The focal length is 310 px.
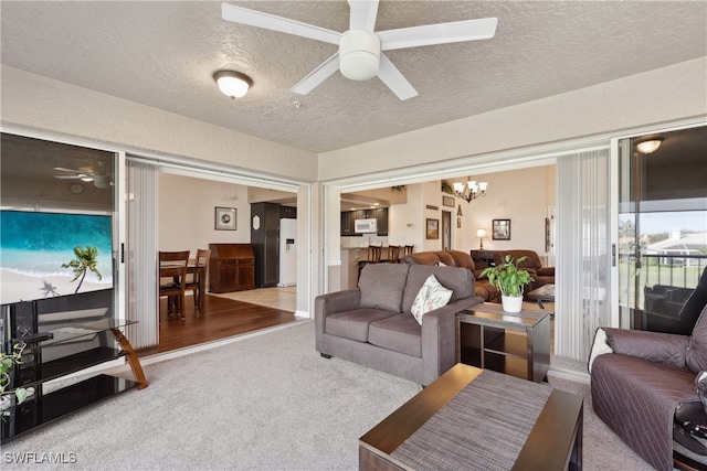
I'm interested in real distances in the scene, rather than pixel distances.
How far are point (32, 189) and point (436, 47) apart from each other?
3.30 meters

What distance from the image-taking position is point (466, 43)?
6.98 feet

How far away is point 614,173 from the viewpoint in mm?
2688

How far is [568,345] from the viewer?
306 centimetres

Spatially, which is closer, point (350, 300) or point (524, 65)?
point (524, 65)

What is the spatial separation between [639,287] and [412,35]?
2.73 m

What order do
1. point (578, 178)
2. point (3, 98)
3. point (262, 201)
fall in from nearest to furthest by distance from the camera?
point (3, 98) → point (578, 178) → point (262, 201)

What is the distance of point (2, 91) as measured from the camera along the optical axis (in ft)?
7.80

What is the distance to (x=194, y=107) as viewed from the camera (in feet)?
10.5

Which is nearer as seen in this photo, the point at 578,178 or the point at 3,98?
the point at 3,98

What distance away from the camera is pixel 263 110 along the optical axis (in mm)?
3289

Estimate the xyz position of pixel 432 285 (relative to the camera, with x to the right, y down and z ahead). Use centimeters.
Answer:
(72, 46, 289)

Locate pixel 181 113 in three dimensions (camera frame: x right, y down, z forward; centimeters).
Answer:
(-181, -129, 331)

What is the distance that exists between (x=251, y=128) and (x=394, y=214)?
16.1 feet

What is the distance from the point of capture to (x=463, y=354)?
2600 millimetres

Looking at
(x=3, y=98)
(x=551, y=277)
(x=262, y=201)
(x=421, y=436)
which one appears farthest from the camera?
(x=262, y=201)

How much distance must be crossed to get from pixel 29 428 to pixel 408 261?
362 cm

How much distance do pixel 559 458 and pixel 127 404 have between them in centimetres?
266

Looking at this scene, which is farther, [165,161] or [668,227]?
[165,161]

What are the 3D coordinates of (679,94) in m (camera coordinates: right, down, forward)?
(2.46, -1.06, 2.37)

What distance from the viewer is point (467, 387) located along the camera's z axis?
5.27 ft

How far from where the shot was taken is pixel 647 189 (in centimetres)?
260

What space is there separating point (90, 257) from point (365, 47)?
9.60 feet
